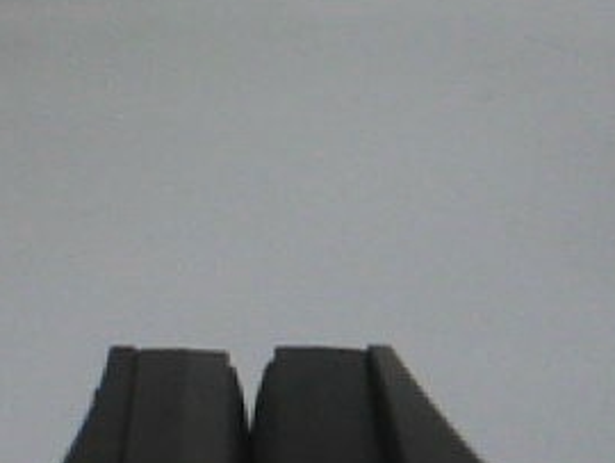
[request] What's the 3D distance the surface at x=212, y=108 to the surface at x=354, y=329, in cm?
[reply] 49.7 cm
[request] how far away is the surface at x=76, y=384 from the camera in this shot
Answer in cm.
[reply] 127.8 cm
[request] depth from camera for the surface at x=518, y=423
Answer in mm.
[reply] 1265 mm
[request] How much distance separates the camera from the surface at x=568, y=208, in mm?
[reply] 1535 mm
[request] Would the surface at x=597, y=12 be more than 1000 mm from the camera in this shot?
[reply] yes
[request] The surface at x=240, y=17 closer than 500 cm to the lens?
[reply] yes
